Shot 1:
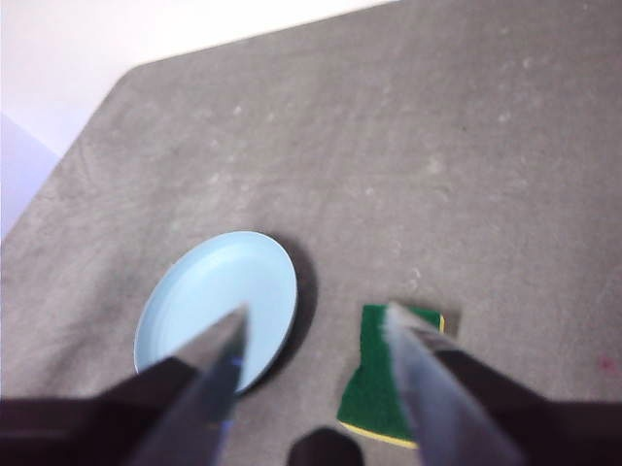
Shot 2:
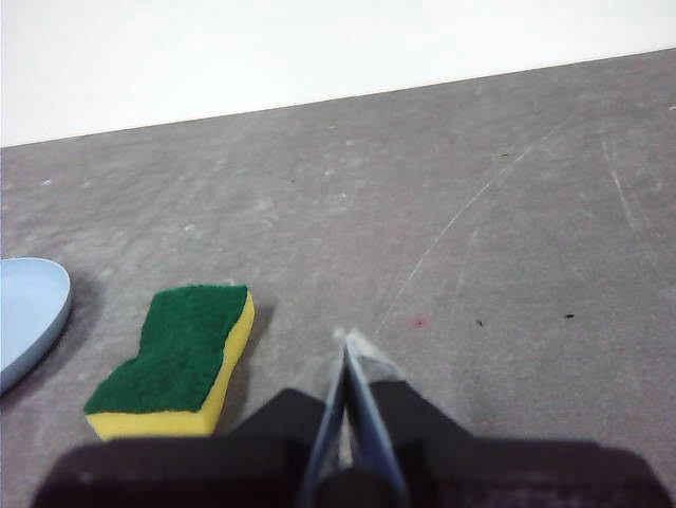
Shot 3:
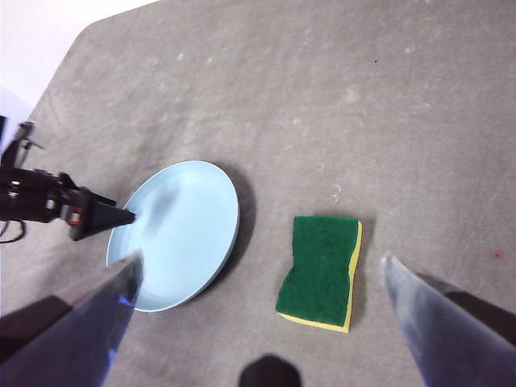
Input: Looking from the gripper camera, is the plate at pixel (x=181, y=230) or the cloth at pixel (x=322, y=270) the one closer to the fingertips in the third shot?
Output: cloth
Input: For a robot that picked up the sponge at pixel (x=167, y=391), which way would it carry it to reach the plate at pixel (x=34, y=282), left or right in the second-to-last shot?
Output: left
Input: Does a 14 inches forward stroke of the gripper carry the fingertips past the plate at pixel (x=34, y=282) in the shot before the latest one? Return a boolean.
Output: true
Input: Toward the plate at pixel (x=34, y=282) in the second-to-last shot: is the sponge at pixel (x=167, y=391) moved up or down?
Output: up
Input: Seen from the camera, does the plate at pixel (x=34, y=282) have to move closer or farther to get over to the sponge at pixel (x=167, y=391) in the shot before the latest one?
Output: closer
